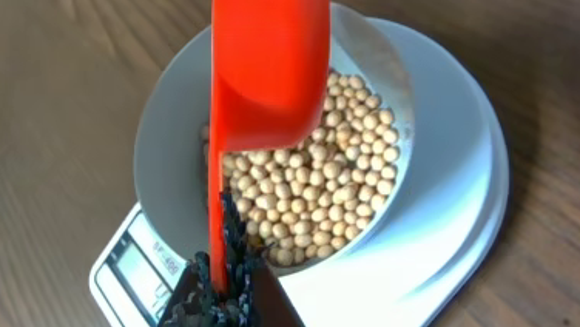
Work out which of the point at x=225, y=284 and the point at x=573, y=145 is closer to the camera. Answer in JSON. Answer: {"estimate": "point at x=225, y=284"}
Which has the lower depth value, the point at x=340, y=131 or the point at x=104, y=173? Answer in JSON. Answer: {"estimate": "point at x=340, y=131"}
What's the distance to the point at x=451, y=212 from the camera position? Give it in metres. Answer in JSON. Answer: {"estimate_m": 0.208}
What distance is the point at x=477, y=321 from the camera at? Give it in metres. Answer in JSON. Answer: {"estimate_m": 0.229}
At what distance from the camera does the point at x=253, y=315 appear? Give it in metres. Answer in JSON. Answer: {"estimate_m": 0.071}
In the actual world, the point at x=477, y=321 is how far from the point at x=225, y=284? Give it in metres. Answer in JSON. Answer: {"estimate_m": 0.173}
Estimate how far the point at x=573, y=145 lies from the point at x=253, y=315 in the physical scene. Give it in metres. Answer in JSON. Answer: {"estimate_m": 0.210}
